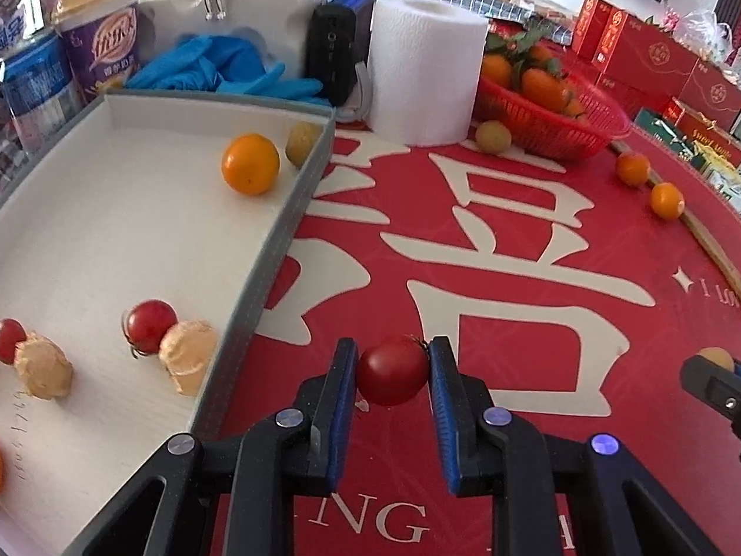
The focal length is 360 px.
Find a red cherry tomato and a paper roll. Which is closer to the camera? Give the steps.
Red cherry tomato: pixel (391, 372), depth ≈ 10.9 cm
Paper roll: pixel (427, 46), depth ≈ 19.8 cm
Compare the depths: 10.9 < 19.8
Closer to the camera: red cherry tomato
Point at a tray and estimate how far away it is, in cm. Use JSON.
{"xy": [127, 213], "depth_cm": 17.6}
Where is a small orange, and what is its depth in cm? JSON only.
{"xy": [251, 160], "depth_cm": 18.0}
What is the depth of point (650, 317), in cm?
19.0
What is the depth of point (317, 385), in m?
0.10
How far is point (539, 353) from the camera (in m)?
0.17
